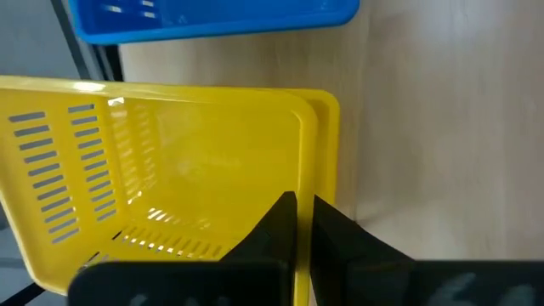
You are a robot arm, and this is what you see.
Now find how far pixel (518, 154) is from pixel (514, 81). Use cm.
5.4

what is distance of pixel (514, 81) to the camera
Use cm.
19.0

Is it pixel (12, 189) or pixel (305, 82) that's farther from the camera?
pixel (305, 82)

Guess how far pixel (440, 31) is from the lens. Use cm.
19.5

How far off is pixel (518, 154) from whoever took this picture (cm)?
20.2

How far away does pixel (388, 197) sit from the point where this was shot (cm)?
24.3

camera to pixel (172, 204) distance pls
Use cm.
22.1

